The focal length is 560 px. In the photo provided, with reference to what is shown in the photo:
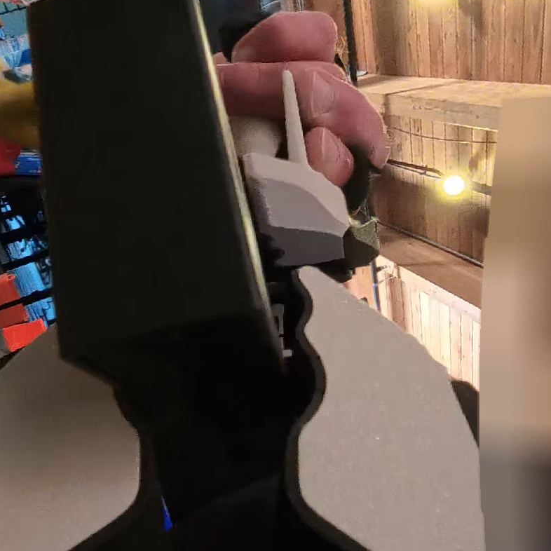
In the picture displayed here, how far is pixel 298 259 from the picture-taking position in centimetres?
18.9

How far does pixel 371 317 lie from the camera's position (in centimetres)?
11.0

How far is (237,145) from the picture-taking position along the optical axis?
0.680 feet

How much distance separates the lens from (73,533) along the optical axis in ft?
0.208

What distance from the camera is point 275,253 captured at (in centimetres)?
17.7

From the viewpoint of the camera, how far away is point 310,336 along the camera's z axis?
10.2 cm

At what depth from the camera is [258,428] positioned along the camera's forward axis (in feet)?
0.352

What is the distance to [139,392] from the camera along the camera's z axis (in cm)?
8.7

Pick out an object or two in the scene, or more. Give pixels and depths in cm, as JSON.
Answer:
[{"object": "black switch", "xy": [146, 158], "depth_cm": 8.3}]
